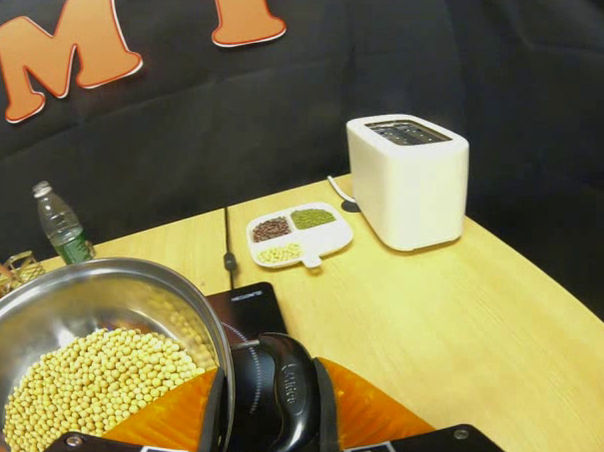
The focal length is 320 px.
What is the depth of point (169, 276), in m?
0.20
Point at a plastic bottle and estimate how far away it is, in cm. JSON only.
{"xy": [58, 221], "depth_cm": 42.6}
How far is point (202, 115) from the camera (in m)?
0.61
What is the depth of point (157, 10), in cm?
47.0
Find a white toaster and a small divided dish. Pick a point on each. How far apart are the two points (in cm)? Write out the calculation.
White toaster: at (408, 156), depth ≈ 30.0 cm
Small divided dish: at (289, 245), depth ≈ 44.6 cm
Offset in the image plane ≈ 16.2 cm
Depth offset = 44.6 − 30.0 = 14.6 cm
Total distance = √(offset in the image plane² + depth offset²) = √(16.2² + 14.6²) = 21.8 cm
